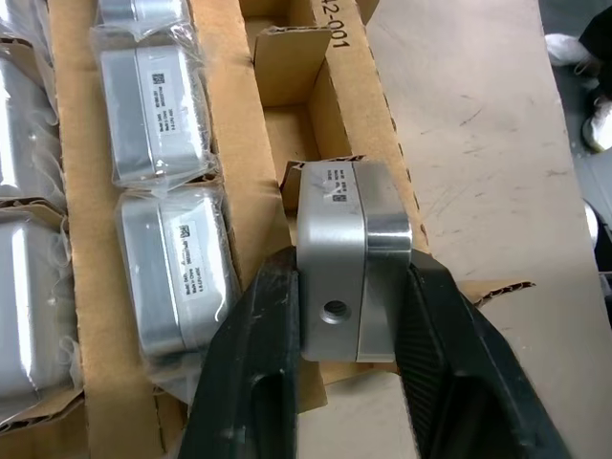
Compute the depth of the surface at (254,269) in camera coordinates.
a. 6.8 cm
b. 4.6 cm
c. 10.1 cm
c.
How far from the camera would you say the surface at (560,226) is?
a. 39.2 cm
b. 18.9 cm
b.
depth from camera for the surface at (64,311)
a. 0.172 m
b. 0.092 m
b.
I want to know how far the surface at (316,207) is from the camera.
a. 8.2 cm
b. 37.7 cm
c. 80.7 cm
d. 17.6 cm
a.
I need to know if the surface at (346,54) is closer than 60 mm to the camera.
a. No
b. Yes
a.
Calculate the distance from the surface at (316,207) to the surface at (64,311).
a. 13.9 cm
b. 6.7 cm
b.
